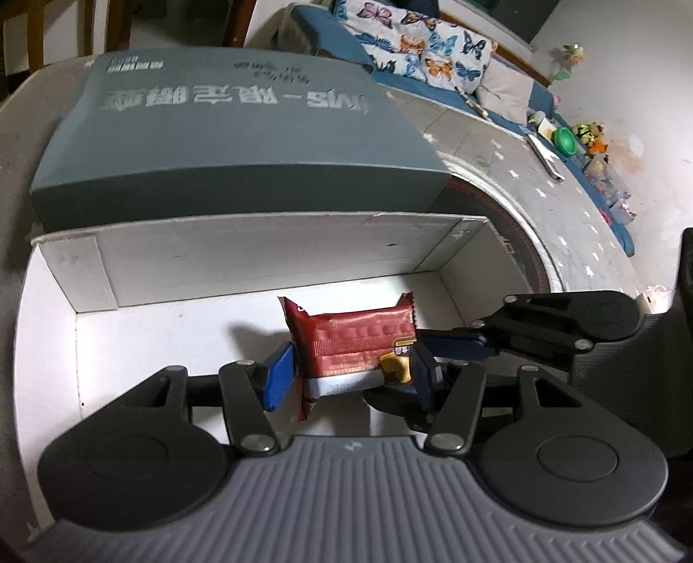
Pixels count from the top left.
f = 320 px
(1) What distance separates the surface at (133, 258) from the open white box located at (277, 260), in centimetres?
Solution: around 7.8 centimetres
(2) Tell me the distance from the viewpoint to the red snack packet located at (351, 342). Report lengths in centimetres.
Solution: around 15.2 centimetres
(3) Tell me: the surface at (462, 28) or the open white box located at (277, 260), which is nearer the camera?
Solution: the open white box located at (277, 260)
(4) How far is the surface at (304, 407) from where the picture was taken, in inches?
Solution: around 6.1 inches
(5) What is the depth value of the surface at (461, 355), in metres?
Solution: around 0.173 metres
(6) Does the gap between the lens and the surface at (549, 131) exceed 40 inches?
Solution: yes
